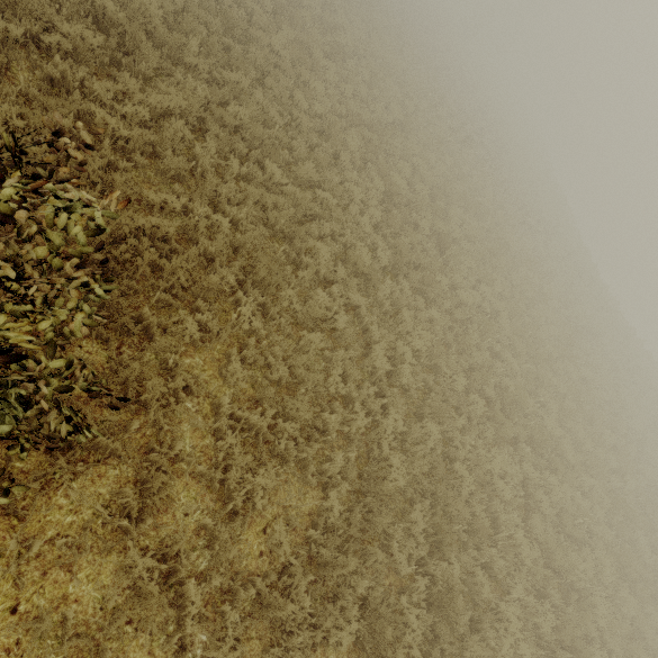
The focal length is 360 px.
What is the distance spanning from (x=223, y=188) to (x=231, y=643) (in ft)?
21.4

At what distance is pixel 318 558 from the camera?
4.89 m

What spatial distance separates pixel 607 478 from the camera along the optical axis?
12.1 metres

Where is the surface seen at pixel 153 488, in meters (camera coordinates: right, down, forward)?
(-1.85, 1.67, 3.78)

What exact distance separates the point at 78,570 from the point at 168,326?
2.86 meters

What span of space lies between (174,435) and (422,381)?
5.67m

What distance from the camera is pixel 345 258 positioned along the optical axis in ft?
26.7

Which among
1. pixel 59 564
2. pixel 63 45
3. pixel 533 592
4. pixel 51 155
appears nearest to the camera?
pixel 51 155

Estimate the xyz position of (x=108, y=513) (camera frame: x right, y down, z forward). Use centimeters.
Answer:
(-223, 185, 362)

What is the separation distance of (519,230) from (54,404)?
2231 cm

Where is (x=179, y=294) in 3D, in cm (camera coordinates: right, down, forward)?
(-221, -52, 524)

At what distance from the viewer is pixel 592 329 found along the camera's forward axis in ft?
65.7

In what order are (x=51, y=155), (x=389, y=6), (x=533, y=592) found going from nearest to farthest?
(x=51, y=155) < (x=533, y=592) < (x=389, y=6)

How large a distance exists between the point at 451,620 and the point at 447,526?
4.12 feet

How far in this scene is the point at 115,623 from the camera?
3213 millimetres

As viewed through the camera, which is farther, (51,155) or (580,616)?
(580,616)

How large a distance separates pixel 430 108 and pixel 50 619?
23.4m

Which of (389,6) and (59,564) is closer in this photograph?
(59,564)

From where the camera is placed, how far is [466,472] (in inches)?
280

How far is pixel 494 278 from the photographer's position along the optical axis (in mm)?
12849

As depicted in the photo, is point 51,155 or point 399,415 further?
point 399,415

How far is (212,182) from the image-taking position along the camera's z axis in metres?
6.34

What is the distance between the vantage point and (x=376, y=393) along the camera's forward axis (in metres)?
7.24
